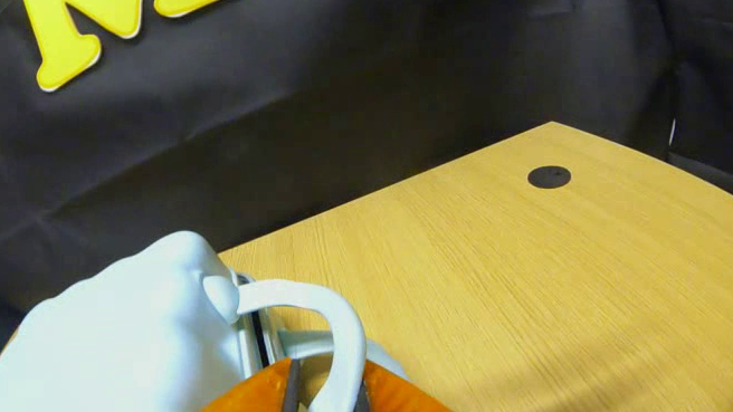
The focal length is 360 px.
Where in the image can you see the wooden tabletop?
(564, 309)

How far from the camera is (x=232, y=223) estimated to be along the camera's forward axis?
45.9cm

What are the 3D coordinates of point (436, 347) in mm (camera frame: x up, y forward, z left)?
(-120, 244, -55)

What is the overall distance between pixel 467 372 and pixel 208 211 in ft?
1.257

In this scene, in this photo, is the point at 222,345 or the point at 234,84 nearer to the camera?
the point at 222,345

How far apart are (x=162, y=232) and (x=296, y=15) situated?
0.373m

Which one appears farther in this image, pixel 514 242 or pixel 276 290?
pixel 514 242

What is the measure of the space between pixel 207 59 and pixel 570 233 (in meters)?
0.442

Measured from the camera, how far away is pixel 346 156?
17.90 inches

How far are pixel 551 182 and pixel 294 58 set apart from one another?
341 millimetres

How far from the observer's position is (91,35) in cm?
29.2

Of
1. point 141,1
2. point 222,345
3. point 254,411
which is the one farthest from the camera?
point 141,1

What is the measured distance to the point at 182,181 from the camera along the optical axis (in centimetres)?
41.0

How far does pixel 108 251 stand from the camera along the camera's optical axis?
0.425 m

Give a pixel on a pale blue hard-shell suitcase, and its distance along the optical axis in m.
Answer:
(116, 379), 0.106 m

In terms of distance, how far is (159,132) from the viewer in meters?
0.373

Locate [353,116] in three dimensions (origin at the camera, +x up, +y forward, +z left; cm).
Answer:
(12.7, 42.9, 1.4)

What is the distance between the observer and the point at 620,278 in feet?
0.759

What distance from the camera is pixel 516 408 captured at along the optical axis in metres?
0.176
